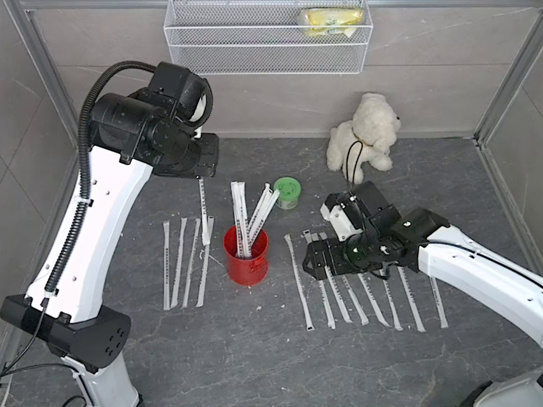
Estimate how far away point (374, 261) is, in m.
0.689
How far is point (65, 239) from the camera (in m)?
0.439
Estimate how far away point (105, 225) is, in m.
0.440
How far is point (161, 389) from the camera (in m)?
0.811
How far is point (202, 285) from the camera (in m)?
0.941
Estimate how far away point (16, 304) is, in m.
0.436
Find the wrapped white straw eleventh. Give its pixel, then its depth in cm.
(182, 238), 100.8 cm
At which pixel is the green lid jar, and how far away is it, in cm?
(290, 188), 105.1 cm
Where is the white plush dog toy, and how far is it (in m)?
(373, 126), 0.993 m
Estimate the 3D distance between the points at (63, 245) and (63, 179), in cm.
86.1
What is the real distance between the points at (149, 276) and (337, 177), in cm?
54.1
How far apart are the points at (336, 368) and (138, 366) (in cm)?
39.1
